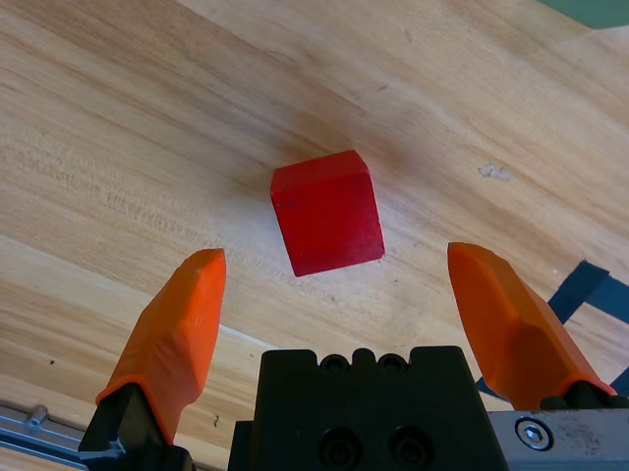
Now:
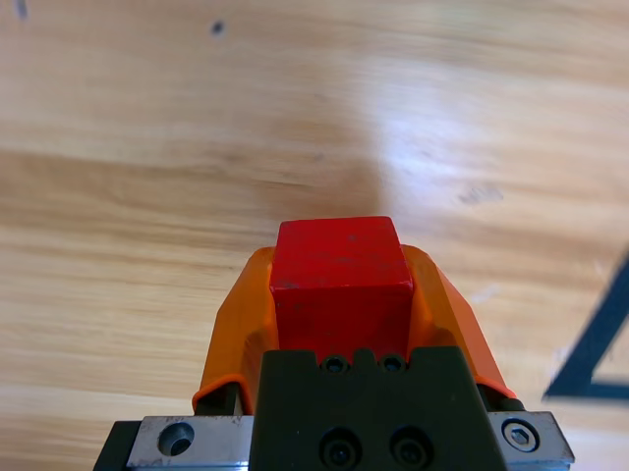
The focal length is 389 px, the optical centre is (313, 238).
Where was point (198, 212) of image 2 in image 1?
[258, 97]
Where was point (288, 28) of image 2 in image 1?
out of view
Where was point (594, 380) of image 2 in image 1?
hidden
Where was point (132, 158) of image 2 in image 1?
[222, 20]
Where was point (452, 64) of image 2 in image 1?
[513, 52]
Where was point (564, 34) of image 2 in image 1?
[594, 63]
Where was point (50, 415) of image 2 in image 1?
out of view
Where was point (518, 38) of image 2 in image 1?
[564, 52]
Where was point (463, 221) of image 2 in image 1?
[473, 190]
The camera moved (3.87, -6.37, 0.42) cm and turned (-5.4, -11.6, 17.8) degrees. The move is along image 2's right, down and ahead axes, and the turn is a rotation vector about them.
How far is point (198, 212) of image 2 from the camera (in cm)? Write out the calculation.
In image 1: (258, 97)
Lens distortion: small
Corrected for the turn = (258, 97) rotated by (5.4, 11.6, -17.8) degrees = (288, 70)
Disparity in y = 70 - 212 = -142 px
Pixels from centre = 70 - 238 = -168 px
Depth = (focal length * move down - pixels from centre * move ahead) / disparity = (389 * (-6.37) - (-168) * 0.42) / (-142) = (-2477.93 - (-70.56)) / (-142) = -2407.37 / (-142) = 17.0 cm
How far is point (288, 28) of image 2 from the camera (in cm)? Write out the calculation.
In image 1: out of view, so can't triangulate
Estimated depth ≈ 13.5 cm
